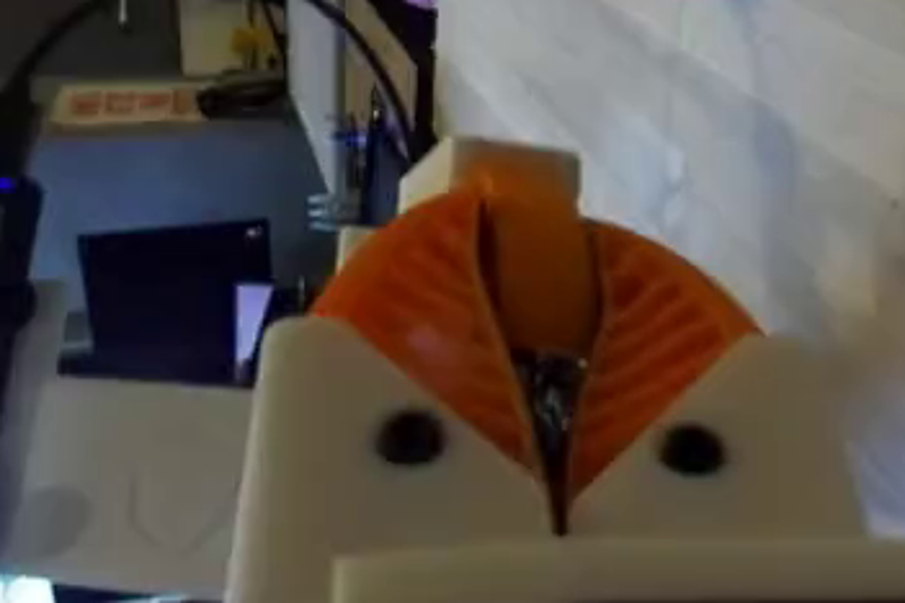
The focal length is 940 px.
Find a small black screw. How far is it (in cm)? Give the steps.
Pixel: (413, 434)
Opposite edges: (377, 438), (444, 438)
Apparent size = 444 - 377 = 67 px
Real size: about 1.0 cm
Distance = focal length * real size / apparent size = 940 * 1.0 / 67 = 14.0 cm
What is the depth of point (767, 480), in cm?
13.7
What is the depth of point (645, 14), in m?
0.479
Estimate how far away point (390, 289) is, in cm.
17.5
